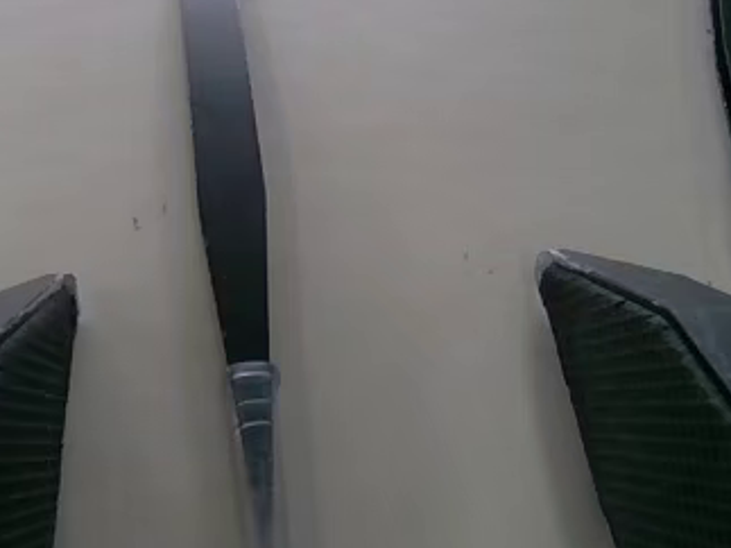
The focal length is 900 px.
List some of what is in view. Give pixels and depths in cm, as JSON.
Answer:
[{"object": "thin dark pointed metal tweezers", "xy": [227, 152], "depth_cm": 10.8}]

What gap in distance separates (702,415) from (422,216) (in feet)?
0.155

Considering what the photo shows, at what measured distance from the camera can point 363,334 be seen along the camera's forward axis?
0.344ft

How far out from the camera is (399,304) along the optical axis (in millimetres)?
107

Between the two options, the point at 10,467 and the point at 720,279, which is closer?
the point at 10,467

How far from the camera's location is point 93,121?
0.112 m

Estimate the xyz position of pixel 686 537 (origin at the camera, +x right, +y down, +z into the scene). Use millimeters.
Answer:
(25, 21, 77)

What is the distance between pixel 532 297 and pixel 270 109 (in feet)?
0.133

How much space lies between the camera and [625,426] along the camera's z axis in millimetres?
85

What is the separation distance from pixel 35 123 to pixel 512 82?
0.064 m

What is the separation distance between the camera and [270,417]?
0.098 m

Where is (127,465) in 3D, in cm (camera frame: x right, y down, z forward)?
(-2.6, 2.1, 9.5)

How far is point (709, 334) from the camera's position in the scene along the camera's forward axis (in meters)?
0.076

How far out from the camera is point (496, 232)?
0.371 ft

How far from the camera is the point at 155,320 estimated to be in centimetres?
10.2

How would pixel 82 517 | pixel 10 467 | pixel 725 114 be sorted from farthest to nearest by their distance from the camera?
pixel 725 114 → pixel 82 517 → pixel 10 467

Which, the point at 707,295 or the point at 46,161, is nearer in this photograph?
the point at 707,295
